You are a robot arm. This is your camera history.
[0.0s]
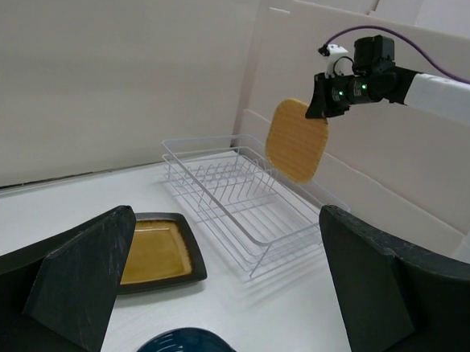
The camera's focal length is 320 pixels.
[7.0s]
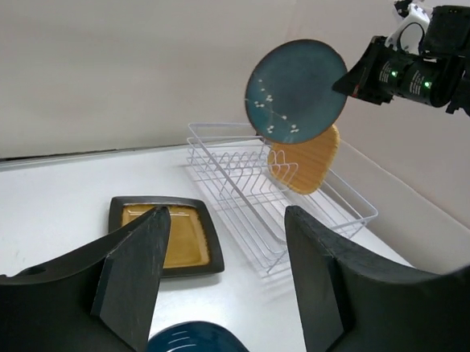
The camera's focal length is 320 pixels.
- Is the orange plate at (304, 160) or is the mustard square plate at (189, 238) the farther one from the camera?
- the orange plate
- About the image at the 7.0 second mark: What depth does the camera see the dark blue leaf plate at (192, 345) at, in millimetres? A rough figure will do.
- 418 millimeters
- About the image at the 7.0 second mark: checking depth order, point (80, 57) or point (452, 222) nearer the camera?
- point (80, 57)
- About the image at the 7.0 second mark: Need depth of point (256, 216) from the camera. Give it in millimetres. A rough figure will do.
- 704 millimeters
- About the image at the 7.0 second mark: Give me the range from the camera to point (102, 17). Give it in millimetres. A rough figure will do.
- 614 millimeters
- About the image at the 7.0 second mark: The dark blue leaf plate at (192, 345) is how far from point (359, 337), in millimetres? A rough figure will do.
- 412 millimeters
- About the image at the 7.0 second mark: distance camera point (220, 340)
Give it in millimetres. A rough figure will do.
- 432 millimeters
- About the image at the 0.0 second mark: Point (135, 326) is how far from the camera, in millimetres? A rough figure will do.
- 486 millimeters
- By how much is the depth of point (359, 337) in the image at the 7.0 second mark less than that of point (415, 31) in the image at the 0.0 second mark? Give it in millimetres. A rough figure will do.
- 636 millimeters
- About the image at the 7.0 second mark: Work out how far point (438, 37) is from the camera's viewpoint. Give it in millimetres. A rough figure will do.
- 393 millimeters
